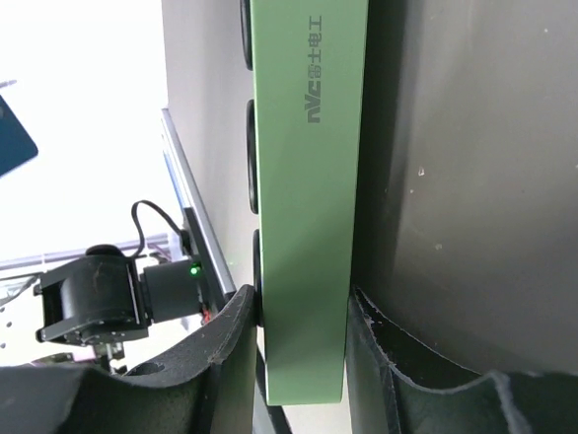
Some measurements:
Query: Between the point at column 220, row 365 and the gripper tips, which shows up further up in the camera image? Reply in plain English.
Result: In the camera image, the gripper tips appear further up.
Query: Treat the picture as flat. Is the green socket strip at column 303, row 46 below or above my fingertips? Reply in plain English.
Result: In the picture, the green socket strip at column 303, row 46 is above the fingertips.
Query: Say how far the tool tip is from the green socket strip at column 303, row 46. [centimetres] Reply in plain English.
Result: Distance from the fingertips to the green socket strip: 8.6 centimetres.
